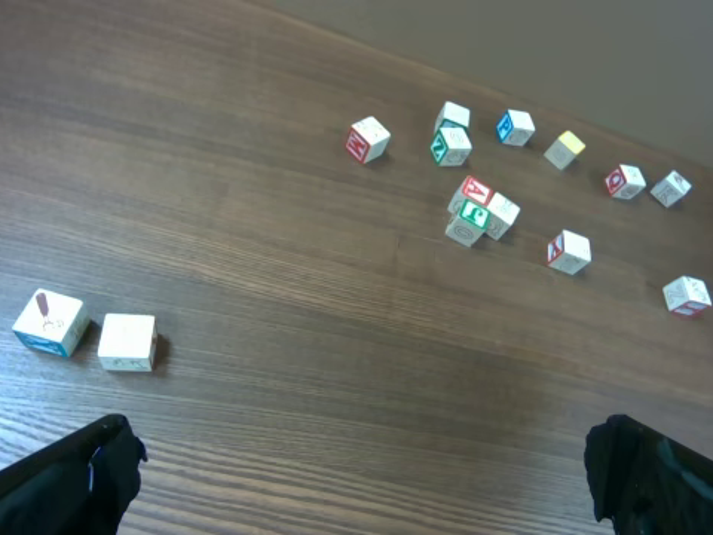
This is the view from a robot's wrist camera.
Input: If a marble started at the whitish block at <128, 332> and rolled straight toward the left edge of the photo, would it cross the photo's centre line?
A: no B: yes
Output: A
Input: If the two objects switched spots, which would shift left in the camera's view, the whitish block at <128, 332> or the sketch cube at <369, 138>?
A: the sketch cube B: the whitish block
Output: A
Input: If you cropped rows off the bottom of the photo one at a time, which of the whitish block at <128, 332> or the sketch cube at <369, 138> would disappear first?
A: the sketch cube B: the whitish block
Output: B
